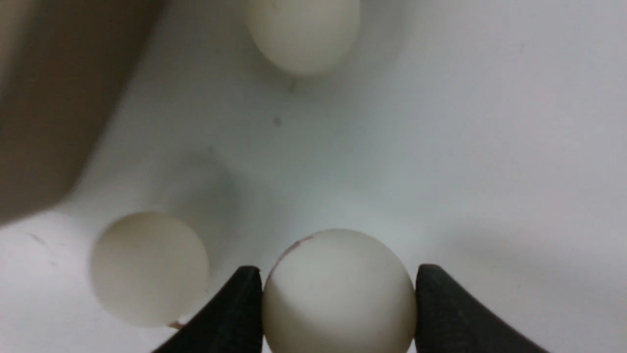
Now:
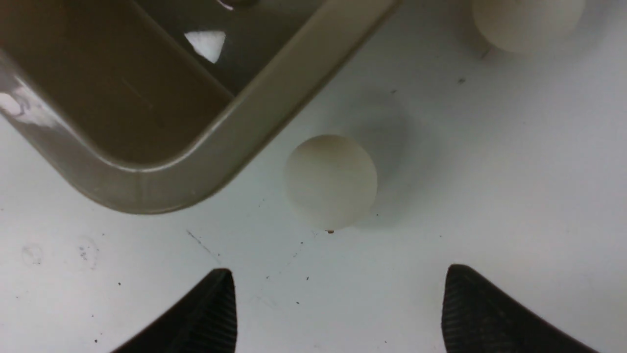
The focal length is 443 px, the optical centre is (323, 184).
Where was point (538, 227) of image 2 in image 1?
[401, 262]
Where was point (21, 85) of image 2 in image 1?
out of view
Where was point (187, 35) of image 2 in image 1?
out of view
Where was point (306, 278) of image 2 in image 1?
out of view
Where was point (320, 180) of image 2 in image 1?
[118, 267]
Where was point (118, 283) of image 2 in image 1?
out of view
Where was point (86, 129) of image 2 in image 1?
out of view
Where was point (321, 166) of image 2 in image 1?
[117, 250]
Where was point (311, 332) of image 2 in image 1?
out of view
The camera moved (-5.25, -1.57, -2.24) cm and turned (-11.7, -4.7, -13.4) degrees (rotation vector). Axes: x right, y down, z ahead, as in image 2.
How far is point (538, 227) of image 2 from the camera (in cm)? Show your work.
Same point in image 1: (401, 262)
Lens distortion: small
With the camera's turn undone = (401, 262) rotated by (11.7, 4.7, 13.4) degrees = (427, 192)
Shift in x = 427 − 538 = -111 px
Pixels from centre = 427 − 323 = 104 px
Depth = (focal length × move right − pixels from centre × move ahead) ÷ shift = (443 × (-5.25) − 104 × (-2.24)) ÷ (-111) = (-2325.75 − (-232.96)) ÷ (-111) = -2092.79 ÷ (-111) = 18.9 cm
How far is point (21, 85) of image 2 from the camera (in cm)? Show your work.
Same point in image 1: out of view, so can't triangulate
Estimated depth ≈ 12.4 cm
